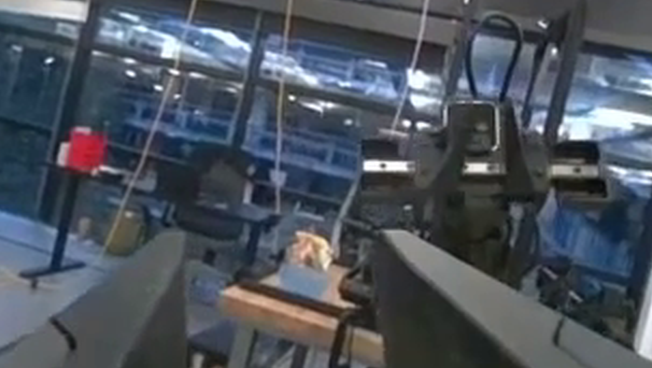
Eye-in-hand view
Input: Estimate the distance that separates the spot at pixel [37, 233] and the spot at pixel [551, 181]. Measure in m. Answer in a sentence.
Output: That's roughly 5.29 metres.
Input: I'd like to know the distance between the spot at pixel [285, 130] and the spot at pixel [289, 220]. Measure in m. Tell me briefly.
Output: Roughly 0.65 metres.
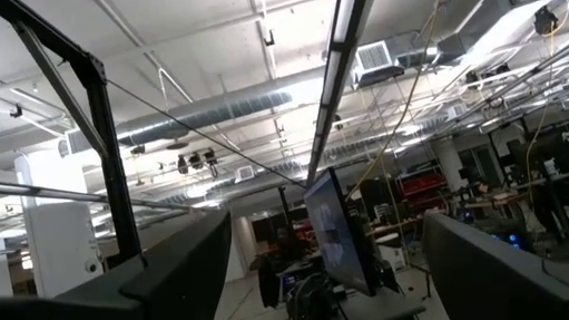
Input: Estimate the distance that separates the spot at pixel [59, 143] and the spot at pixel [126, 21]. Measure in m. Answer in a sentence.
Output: That's roughly 1.76 metres.
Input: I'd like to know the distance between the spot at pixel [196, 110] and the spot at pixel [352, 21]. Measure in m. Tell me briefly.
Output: Roughly 1.99 metres.
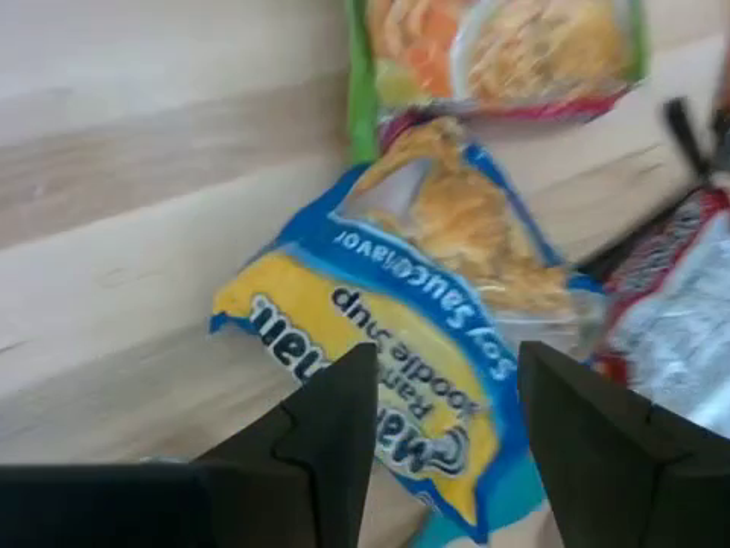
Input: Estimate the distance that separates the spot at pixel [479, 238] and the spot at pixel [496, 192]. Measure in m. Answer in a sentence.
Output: That's roughly 0.02 metres.
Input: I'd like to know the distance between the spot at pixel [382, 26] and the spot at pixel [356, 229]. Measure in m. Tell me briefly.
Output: Roughly 0.07 metres.
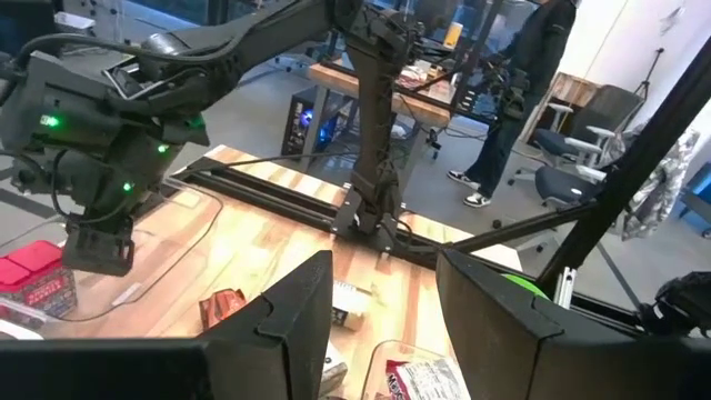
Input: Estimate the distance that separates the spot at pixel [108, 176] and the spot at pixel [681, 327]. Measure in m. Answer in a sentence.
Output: That's roughly 0.92 metres.
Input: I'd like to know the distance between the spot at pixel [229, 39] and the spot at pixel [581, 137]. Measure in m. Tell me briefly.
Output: Roughly 3.49 metres.
